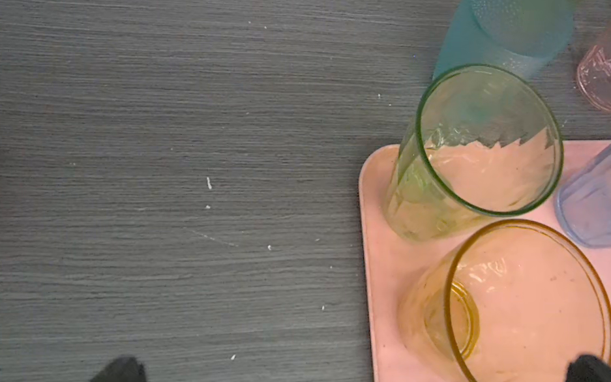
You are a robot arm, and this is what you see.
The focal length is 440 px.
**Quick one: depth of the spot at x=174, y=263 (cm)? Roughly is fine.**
34 cm

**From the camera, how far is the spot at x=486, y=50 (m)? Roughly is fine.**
0.28 m

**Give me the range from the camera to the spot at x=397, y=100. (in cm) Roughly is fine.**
39 cm

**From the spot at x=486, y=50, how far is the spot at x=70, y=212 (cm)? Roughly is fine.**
32 cm

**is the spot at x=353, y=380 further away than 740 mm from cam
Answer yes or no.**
No

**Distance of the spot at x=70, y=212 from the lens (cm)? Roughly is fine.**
35 cm

